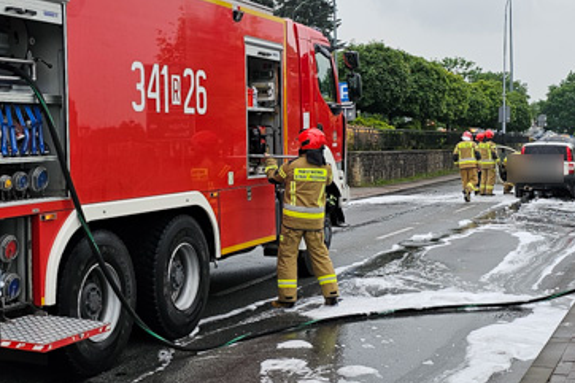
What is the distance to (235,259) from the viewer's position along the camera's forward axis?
12999 millimetres

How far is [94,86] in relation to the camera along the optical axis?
6350 mm

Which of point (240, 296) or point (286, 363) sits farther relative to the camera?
point (240, 296)

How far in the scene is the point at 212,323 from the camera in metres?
8.43

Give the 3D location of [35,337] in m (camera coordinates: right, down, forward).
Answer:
(-1.57, 0.91, 5.49)

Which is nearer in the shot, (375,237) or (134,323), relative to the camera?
(134,323)

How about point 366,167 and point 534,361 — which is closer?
point 534,361

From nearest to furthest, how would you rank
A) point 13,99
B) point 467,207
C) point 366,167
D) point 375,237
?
point 13,99 < point 375,237 < point 467,207 < point 366,167

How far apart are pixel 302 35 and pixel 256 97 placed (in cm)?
143

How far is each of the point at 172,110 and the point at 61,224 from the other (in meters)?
1.74

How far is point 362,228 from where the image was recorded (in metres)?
17.5

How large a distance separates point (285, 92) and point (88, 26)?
3788mm

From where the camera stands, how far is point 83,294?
644cm

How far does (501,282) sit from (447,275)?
26.4 inches

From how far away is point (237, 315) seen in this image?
8841 mm

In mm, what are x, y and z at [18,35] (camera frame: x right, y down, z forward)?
(-1827, -1058, 5935)

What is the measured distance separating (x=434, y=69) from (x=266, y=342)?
1596 inches

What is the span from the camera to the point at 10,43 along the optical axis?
587cm

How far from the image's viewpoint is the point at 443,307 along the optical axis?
359 inches

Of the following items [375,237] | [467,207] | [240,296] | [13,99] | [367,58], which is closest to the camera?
[13,99]

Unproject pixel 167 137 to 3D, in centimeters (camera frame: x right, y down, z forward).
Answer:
(-99, -44, 733)

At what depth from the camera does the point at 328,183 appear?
10.1 metres

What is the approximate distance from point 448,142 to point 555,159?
23.8 meters
